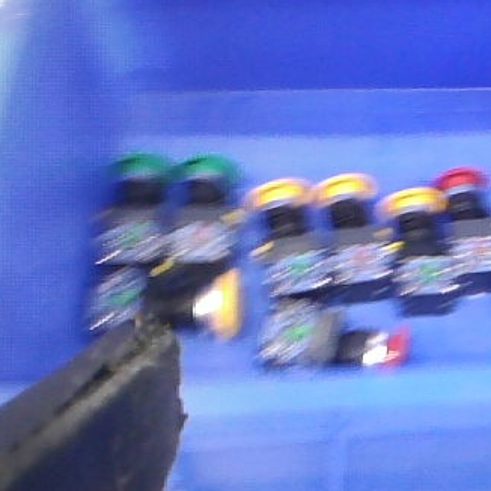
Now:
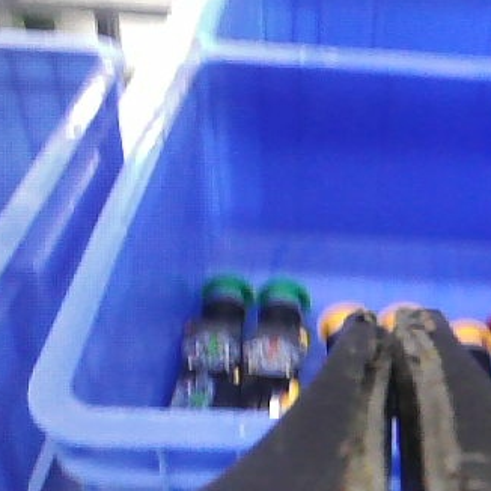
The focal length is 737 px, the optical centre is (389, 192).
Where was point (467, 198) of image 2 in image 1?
[408, 40]
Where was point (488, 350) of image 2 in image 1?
[436, 216]
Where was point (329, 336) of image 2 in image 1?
[262, 215]
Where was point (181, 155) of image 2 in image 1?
[56, 24]
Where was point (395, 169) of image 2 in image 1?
[323, 13]
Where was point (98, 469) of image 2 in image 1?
out of view
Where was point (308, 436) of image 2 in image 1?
on the gripper
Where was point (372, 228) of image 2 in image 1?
[304, 80]
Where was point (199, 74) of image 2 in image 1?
out of view
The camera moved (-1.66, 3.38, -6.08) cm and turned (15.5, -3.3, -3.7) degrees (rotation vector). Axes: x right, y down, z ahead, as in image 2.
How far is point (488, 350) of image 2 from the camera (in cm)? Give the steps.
Same point in image 1: (436, 216)
Lens distortion: small
Without the rotation = (436, 216) rotated by (-15.5, 3.3, 3.7) degrees = (474, 428)
Shift in y = 428 - 350 = 78 px
Pixels from centre = 428 - 192 = 236 px
Depth = (focal length · move down - pixels from centre · move ahead) / shift = (737 · 3.38 - 236 · (-6.08)) / 78 = (2491.06 - (-1434.88)) / 78 = 3925.94 / 78 = 50.3 cm
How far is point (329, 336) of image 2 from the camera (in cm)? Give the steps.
Same point in image 1: (262, 215)
Lens distortion: small
Without the rotation = (262, 215) rotated by (-15.5, 3.3, 3.7) degrees = (293, 413)
Shift in y = 413 - 336 = 77 px
Pixels from centre = 413 - 192 = 221 px
Depth = (focal length · move down - pixels from centre · move ahead) / shift = (737 · 3.38 - 221 · (-6.08)) / 77 = (2491.06 - (-1343.68)) / 77 = 3834.74 / 77 = 49.8 cm
